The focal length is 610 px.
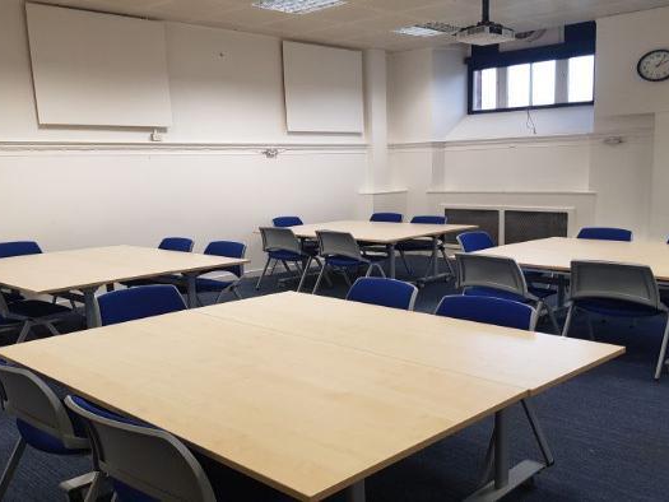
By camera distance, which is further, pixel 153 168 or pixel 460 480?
pixel 153 168

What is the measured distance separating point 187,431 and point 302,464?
37 cm

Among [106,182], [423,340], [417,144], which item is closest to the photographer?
[423,340]

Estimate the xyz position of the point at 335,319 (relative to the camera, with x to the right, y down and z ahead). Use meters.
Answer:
(0.00, 0.31, 2.79)

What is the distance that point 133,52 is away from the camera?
6.26m

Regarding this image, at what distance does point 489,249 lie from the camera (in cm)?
505

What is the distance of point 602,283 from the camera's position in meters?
3.86

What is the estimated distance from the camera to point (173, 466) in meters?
1.47

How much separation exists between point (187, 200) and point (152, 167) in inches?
22.5

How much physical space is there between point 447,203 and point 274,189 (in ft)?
8.36

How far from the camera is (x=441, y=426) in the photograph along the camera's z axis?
1.62m

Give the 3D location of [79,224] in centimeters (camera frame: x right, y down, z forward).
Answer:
(-259, -27, 609)

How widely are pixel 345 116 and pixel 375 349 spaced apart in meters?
6.47

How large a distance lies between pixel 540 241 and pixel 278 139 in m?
3.75

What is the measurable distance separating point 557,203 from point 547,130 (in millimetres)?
994

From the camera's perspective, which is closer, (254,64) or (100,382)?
(100,382)

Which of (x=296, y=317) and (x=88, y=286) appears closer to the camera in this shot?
(x=296, y=317)

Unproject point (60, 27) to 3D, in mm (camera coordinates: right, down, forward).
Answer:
(-2629, -2146, 5750)

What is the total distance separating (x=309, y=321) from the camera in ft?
9.03

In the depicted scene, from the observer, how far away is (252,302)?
3.17 m

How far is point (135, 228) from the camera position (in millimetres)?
6526

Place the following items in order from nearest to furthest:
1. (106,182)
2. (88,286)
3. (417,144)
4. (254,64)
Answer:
1. (88,286)
2. (106,182)
3. (254,64)
4. (417,144)

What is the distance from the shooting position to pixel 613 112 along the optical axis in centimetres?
703
